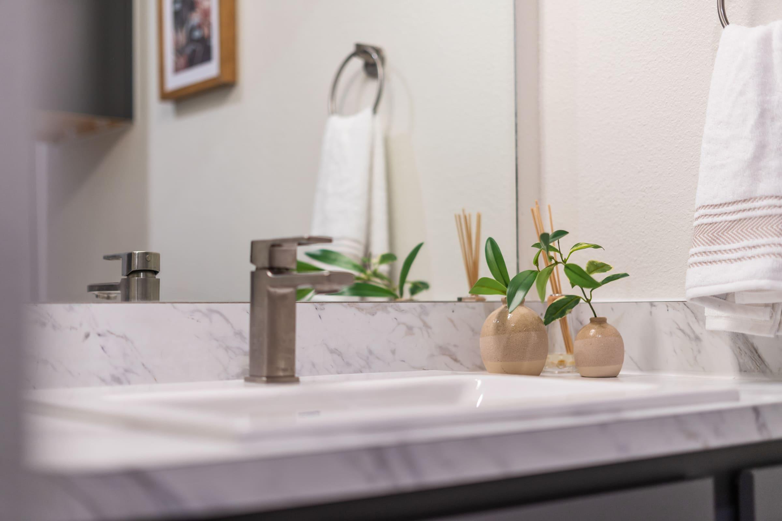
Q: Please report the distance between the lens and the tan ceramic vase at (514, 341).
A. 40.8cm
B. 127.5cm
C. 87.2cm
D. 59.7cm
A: B
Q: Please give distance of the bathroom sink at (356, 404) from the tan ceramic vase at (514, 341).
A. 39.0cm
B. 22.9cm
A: B
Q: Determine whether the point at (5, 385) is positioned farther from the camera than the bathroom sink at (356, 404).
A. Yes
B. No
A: B
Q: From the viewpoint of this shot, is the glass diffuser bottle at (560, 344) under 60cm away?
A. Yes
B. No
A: B
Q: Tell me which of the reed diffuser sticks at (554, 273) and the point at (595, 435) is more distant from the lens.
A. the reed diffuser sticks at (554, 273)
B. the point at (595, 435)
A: A
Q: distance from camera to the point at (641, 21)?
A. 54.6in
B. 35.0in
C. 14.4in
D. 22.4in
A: A
